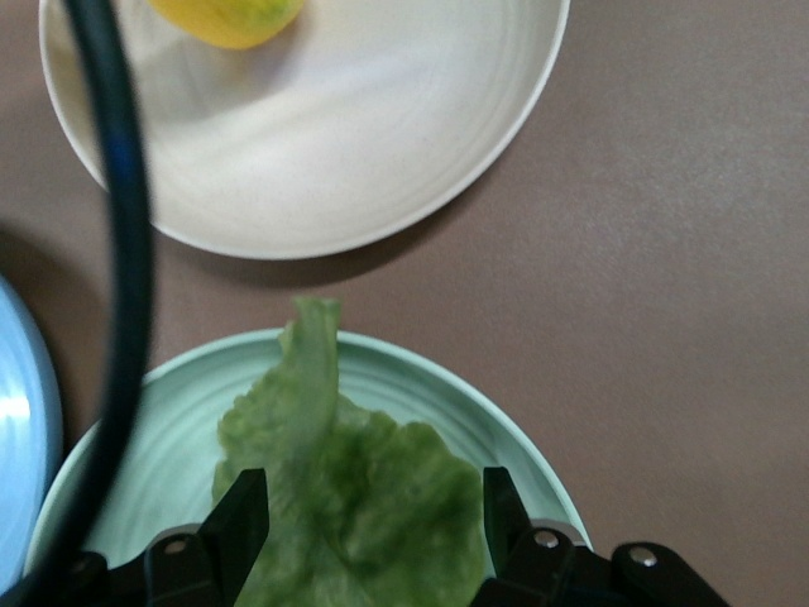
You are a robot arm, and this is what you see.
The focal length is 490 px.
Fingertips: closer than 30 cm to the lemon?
yep

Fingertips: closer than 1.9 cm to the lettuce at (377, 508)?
yep

